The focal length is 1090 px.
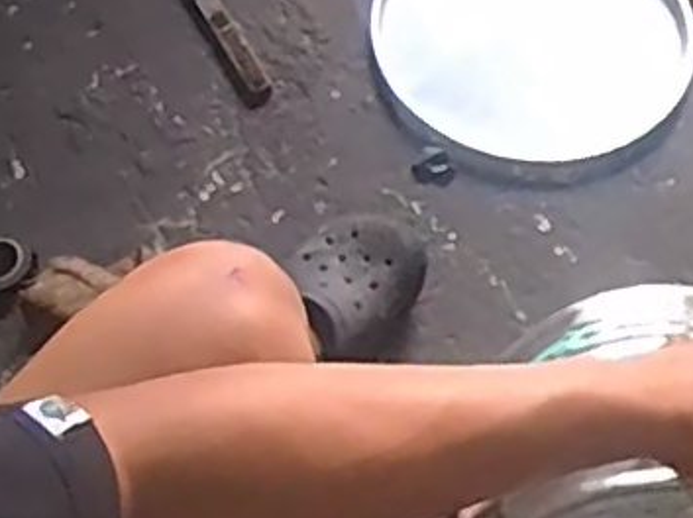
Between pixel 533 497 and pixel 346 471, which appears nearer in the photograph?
pixel 346 471

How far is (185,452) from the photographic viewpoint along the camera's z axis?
37.5 cm

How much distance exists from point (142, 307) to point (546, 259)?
23.23 inches

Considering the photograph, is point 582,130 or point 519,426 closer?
point 519,426

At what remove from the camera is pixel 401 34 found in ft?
3.51

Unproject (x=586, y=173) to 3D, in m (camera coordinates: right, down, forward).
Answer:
(0.220, -0.079, 1.011)

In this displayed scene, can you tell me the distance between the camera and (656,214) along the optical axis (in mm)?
993

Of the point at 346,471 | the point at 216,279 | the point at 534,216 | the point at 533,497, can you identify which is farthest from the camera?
the point at 534,216

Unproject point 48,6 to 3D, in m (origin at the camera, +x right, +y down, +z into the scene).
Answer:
(-0.303, -0.256, 1.090)

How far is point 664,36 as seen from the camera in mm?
1064

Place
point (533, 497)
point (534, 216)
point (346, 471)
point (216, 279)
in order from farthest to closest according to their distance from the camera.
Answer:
point (534, 216) → point (533, 497) → point (216, 279) → point (346, 471)

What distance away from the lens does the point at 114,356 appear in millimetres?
437

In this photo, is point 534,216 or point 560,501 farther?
point 534,216

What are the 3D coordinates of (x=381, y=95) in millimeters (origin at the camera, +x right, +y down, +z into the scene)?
(34, -158, 1051)

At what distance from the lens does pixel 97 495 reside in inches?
13.75

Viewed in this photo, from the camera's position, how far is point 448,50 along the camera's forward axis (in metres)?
1.06

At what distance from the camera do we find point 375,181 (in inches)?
39.42

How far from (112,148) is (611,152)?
46.7cm

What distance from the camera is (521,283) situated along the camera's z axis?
0.97 meters

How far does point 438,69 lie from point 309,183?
0.574 feet

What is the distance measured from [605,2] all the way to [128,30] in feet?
1.56

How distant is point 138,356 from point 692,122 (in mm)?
745

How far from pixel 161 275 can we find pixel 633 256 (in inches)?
24.01
